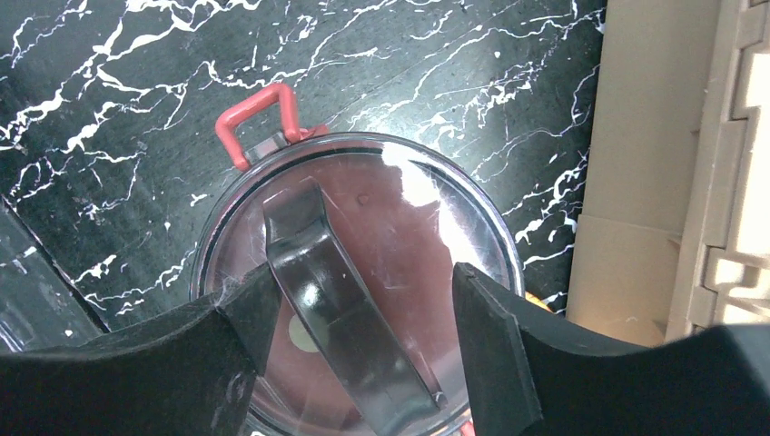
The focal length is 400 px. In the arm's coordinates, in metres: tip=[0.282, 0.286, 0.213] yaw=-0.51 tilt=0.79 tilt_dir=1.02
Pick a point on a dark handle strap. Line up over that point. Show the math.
Dark handle strap: pixel (310, 246)
Where the gripper would land: (365, 268)
Error right in the image ≈ -0.018 m
Error up in the image ≈ 0.011 m
Image right, in the arm's axes = (cos(yaw), sin(yaw)) = (cos(-0.51), sin(-0.51)) = (0.873, -0.488)
Image up, in the arm's axes = (-sin(yaw), cos(yaw)) = (0.488, 0.873)
Move = error right × image right + error up × image up = -0.018 × (0.873, -0.488) + 0.011 × (0.488, 0.873) = (-0.010, 0.018) m
New position = tip + move = (0.282, 0.286) + (-0.010, 0.018) = (0.272, 0.304) m
Distance to move = √((-0.010)² + 0.018²) = 0.021 m
Lined up before moving (within 0.02 m)? 0.021 ≥ 0.02, so no
